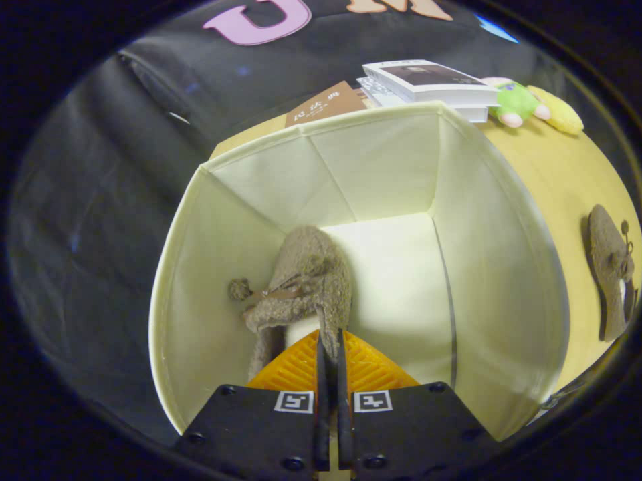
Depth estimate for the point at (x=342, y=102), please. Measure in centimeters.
The point at (x=342, y=102) sits about 31.3 cm away.
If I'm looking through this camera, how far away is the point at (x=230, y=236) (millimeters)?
Somewhere near 191 mm.
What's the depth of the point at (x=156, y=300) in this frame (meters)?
About 0.112 m from the camera.
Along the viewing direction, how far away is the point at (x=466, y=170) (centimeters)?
Its depth is about 11.3 cm.
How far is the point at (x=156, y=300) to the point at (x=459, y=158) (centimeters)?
Approximately 23.0 cm.
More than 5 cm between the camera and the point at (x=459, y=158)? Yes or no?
yes
